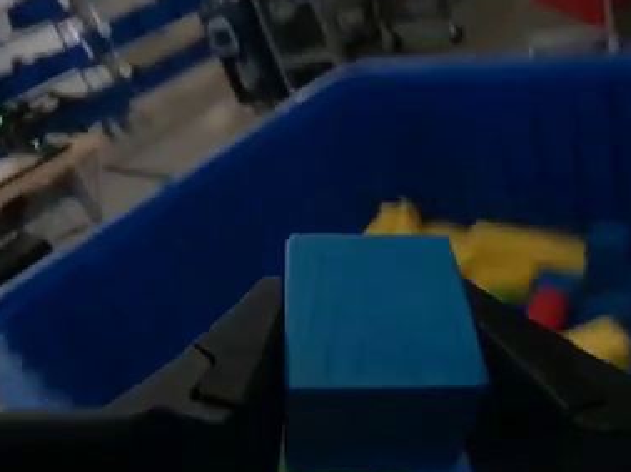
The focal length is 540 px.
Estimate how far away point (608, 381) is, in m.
0.065
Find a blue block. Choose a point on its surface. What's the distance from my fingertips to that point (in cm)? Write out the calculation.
Where the fingertips would meet: at (369, 304), depth: about 11.0 cm
Blue block: at (384, 356), depth: about 7.8 cm
Ahead = object depth - fingertip depth = 7.8 - 11.0 = -3.2 cm
Right of the fingertips: about -0.1 cm
Down from the fingertips: about 0.2 cm
Total distance = sqrt(ahead^2 + right^2 + down^2) = sqrt((-3.2)^2 + (-0.1)^2 + 0.2^2) = 3.2 cm
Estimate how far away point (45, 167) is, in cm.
202.9
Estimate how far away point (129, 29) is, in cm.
492.0
